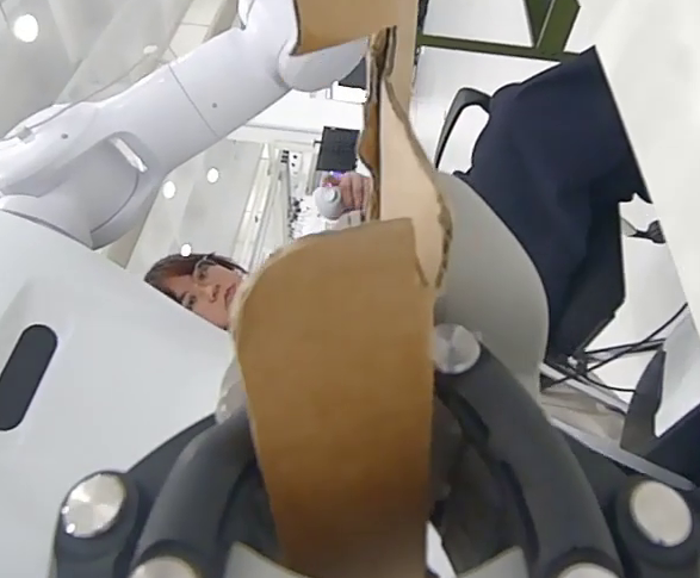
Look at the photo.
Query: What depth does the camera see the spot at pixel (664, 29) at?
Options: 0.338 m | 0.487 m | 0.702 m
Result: 0.338 m
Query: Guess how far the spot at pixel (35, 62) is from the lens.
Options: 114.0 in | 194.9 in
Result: 194.9 in
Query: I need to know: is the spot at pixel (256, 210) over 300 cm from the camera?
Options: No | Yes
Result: Yes
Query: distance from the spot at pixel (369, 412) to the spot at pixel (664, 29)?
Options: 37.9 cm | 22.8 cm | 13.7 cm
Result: 37.9 cm
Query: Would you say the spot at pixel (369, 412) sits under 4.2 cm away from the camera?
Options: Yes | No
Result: No
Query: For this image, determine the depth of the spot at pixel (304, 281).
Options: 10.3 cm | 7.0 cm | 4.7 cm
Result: 7.0 cm
